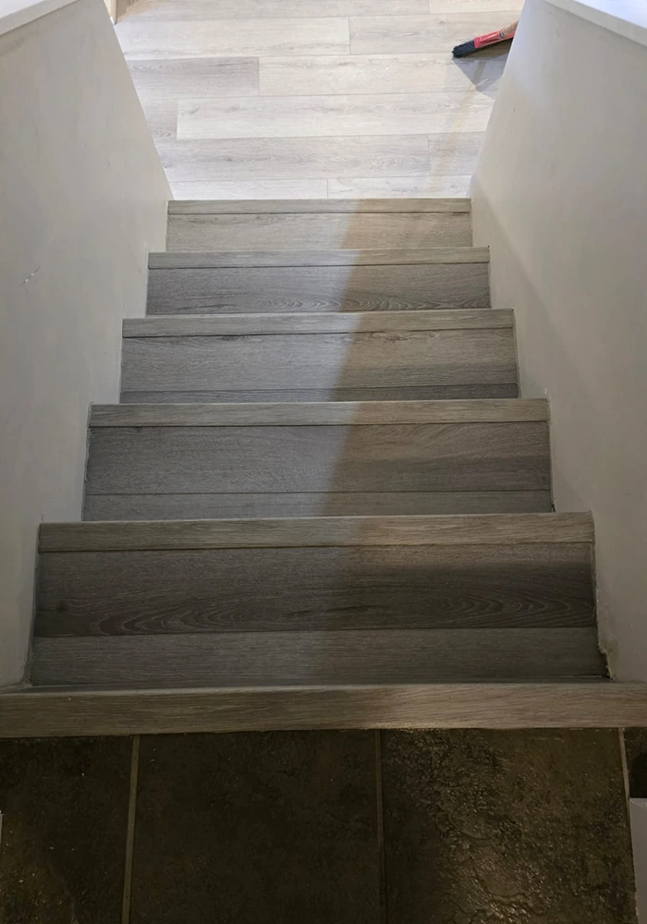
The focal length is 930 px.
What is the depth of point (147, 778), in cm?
123.0
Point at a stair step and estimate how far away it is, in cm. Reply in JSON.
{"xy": [314, 601], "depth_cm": 150.6}
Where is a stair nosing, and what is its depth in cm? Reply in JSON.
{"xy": [311, 531], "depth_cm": 151.7}
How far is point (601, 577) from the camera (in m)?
1.507
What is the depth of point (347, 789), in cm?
123.0
